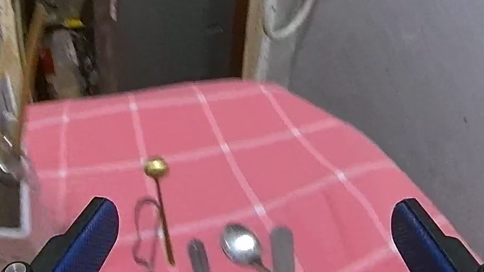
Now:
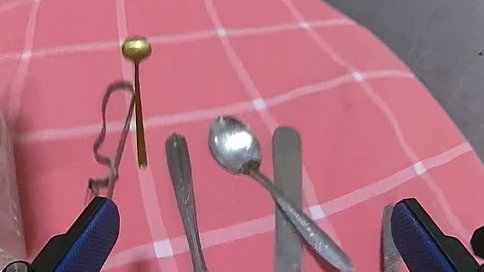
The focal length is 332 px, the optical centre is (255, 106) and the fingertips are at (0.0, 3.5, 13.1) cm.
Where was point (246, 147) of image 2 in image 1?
[250, 247]
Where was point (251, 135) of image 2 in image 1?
[253, 236]
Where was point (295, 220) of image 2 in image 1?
out of view
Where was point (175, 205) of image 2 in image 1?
out of view
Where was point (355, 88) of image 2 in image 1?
[339, 186]
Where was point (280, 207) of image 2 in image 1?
out of view
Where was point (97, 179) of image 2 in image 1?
out of view
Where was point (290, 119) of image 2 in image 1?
[285, 220]
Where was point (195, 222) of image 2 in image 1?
out of view
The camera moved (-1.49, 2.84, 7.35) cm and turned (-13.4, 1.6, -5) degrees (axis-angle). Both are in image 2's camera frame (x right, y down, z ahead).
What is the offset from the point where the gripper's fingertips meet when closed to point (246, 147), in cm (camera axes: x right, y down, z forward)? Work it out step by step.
Match in image 1: (250, 247)
Lens distortion: too large to triangulate
Depth by eye ~ 22.8 cm
Right of the camera = (x - centre x) * depth / focal length = (246 - 255) * 22.8 / 332 = -0.6 cm
Down from the camera = (y - centre y) * depth / focal length = (147 - 106) * 22.8 / 332 = 2.8 cm
From the fingertips = (right, down, depth) - fingertips = (-0.6, 2.8, 22.8) - (0.0, 3.5, 13.1) = (-0.6, -0.7, 9.7) cm
Would the fingertips close on that exact spot? no
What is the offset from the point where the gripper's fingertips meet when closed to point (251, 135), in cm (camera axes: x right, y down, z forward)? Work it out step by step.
Match in image 1: (253, 236)
Lens distortion: too large to triangulate
Depth by eye ~ 23.6 cm
Right of the camera = (x - centre x) * depth / focal length = (251 - 255) * 23.6 / 332 = -0.3 cm
Down from the camera = (y - centre y) * depth / focal length = (135 - 106) * 23.6 / 332 = 2.1 cm
From the fingertips = (right, down, depth) - fingertips = (-0.3, 2.1, 23.6) - (0.0, 3.5, 13.1) = (-0.3, -1.4, 10.5) cm
Would the fingertips close on that exact spot? no
